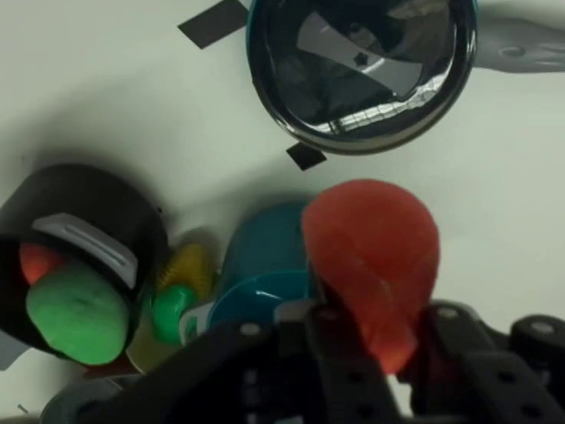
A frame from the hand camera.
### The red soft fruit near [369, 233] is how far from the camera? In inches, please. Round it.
5

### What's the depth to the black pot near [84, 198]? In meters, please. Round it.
0.32

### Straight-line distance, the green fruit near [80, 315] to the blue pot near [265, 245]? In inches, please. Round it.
5

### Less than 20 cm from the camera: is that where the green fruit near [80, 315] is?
No.

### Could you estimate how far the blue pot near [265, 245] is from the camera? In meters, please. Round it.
0.34

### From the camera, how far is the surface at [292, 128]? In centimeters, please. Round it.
31

